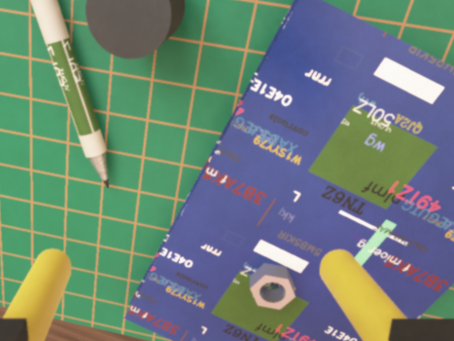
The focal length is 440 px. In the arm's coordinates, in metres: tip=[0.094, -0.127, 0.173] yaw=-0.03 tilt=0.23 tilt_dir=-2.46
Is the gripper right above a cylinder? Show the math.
Cylinder: pixel (134, 10)
Where the gripper would land: (213, 164)
Error right in the picture ≈ -0.030 m
Error up in the picture ≈ 0.067 m
Picture right, in the arm's axes = (cos(yaw), sin(yaw)) = (cos(-0.03), sin(-0.03)) = (1.000, -0.030)
Picture up, in the arm's axes = (-sin(yaw), cos(yaw)) = (0.030, 1.000)
Move = error right × picture right + error up × picture up = -0.030 × (1.000, -0.030) + 0.067 × (0.030, 1.000) = (-0.028, 0.068) m
Goal = tip + move = (0.094, -0.127) + (-0.028, 0.068) = (0.066, -0.059) m
Length of the move = √((-0.028)² + 0.068²) = 0.074 m
Lined up (within 0.02 m)? 0.074 ≥ 0.02, so no
